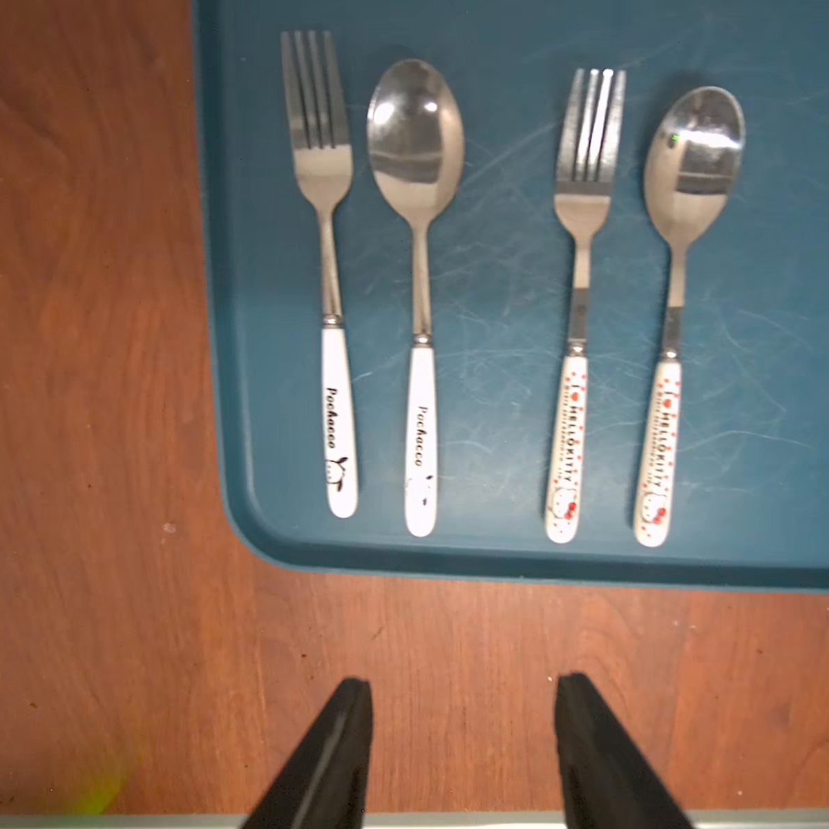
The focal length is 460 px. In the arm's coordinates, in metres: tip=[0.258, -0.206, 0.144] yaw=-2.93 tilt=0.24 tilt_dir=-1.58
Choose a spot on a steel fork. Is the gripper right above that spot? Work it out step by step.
Steel fork: at (591, 130)
Spot straight below the gripper: (456, 465)
Error right in the picture ~ 0.056 m
Error up in the picture ~ 0.133 m
Picture right, in the arm's axes = (cos(yaw), sin(yaw)) = (cos(-2.93), sin(-2.93)) = (-0.978, -0.210)
Picture up, in the arm's axes = (-sin(yaw), cos(yaw)) = (0.210, -0.978)
Move = error right * picture right + error up * picture up = 0.056 * (-0.978, -0.210) + 0.133 * (0.210, -0.978) = (-0.027, -0.142) m
Target = tip + move = (0.258, -0.206) + (-0.027, -0.142) = (0.231, -0.348) m
Length of the move = sqrt((-0.027)**2 + (-0.142)**2) = 0.145 m
Lined up (within 0.02 m)? 0.145 >= 0.02, so no
